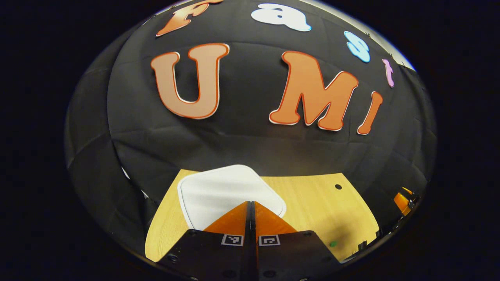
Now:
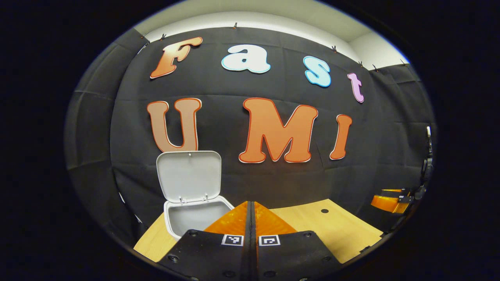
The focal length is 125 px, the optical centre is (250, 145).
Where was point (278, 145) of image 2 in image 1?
[315, 108]
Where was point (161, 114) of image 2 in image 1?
[170, 67]
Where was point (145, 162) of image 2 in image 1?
[149, 126]
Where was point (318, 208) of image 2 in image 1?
[332, 182]
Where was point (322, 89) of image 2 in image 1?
[362, 63]
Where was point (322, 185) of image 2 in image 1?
[341, 158]
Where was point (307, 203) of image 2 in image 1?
[323, 174]
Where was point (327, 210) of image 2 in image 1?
[340, 187]
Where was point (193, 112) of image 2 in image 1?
[215, 59]
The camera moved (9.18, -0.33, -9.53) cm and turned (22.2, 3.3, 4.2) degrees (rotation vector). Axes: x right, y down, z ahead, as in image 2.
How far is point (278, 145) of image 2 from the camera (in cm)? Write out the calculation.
Same point in image 1: (315, 108)
Lens distortion: too large to triangulate
Depth: about 56.4 cm
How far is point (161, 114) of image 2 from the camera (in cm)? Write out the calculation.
Same point in image 1: (170, 67)
Lens distortion: too large to triangulate
Depth: about 46.3 cm
